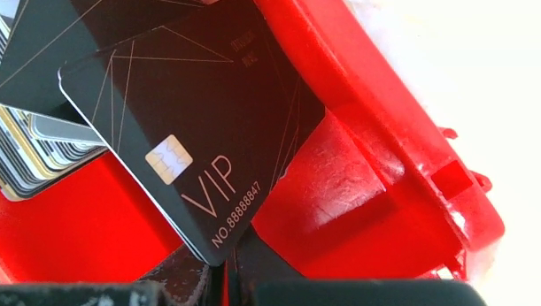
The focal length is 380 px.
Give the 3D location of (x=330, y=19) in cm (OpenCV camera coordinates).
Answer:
(1.5, -3.4, 10.0)

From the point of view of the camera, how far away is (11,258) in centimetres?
11.5

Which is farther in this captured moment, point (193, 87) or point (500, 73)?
point (500, 73)

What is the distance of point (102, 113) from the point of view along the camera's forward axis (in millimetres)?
81

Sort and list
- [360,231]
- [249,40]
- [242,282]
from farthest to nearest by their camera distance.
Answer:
[360,231] → [249,40] → [242,282]

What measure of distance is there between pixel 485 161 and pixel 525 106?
26 millimetres

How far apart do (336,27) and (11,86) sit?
0.088 m

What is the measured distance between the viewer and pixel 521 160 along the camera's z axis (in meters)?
0.162

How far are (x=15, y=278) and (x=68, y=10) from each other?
84 millimetres

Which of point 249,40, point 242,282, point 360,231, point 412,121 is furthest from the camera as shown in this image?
point 360,231

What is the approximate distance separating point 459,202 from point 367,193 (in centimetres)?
5.8

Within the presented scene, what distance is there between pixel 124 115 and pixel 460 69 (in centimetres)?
13.3

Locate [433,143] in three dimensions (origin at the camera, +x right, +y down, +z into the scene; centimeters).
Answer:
(4.1, -0.2, 9.9)

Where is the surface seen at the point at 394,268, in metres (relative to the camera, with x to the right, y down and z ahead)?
(0.042, 0.039, 0.132)

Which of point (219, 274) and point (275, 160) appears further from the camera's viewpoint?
point (275, 160)

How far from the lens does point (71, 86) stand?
80 millimetres

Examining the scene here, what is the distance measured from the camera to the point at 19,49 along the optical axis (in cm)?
9.7

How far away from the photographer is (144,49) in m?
0.094

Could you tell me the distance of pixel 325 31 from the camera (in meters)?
0.099

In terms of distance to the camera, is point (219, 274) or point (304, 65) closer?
point (219, 274)

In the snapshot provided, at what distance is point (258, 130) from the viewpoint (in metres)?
0.109

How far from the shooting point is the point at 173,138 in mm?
90

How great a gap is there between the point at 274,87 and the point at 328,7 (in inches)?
1.14
